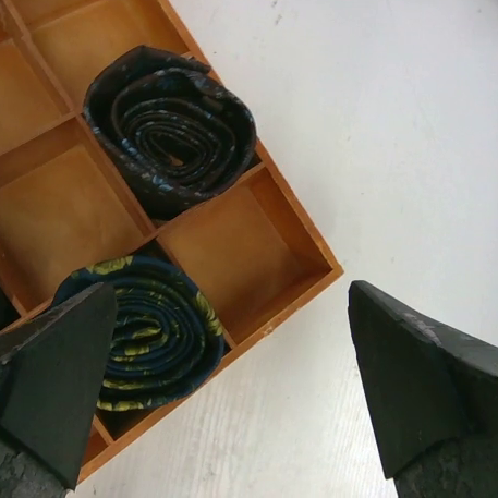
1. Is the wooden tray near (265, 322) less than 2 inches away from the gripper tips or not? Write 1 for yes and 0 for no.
0
